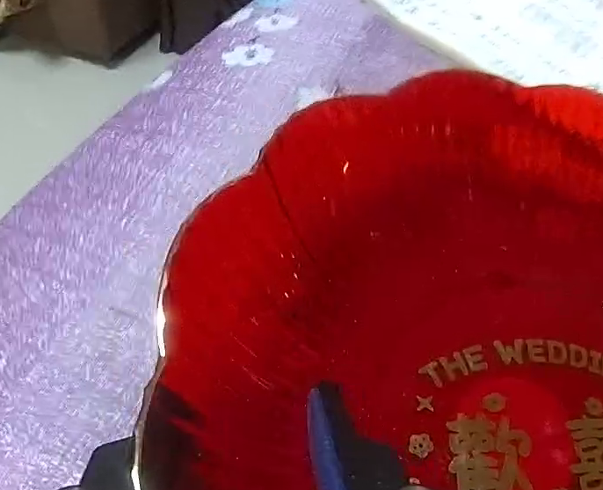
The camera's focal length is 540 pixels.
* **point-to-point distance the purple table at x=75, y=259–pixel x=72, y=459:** 0.060 m
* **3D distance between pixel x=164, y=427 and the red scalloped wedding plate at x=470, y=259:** 0.105 m
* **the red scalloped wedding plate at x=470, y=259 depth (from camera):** 0.161 m
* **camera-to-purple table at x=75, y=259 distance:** 0.149 m
